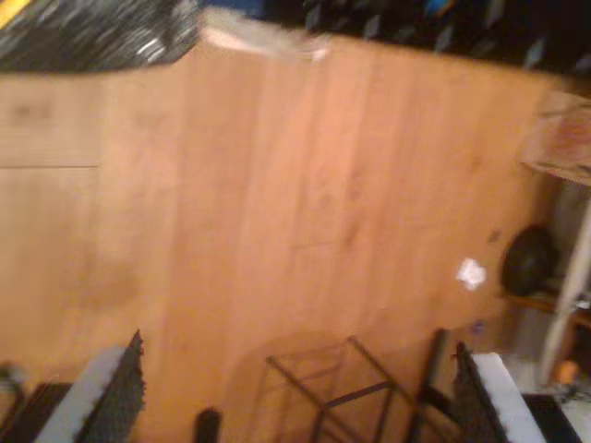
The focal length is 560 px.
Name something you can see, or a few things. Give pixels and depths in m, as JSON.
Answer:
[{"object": "white scrap", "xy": [471, 271], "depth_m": 0.693}]

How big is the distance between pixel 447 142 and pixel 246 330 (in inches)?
10.65

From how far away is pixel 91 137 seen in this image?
30.4 centimetres

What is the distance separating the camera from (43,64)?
23.8 centimetres

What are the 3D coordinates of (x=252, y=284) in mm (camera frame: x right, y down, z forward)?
(-40, 52, 449)

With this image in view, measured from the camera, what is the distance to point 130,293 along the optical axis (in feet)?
1.218

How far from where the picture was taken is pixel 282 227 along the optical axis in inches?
17.61

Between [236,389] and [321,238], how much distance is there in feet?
0.487

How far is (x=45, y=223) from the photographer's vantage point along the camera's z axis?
30.9 cm

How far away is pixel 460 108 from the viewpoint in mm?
550

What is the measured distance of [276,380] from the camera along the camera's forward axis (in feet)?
1.700

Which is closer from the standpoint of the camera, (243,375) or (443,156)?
(243,375)

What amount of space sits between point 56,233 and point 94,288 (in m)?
0.049

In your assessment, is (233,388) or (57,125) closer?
(57,125)

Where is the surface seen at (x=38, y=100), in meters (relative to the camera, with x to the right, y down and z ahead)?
(-0.127, -0.058, 0.274)

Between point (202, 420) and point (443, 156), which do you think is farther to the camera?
point (443, 156)

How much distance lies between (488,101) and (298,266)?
0.887ft

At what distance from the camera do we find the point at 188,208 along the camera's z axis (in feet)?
1.230
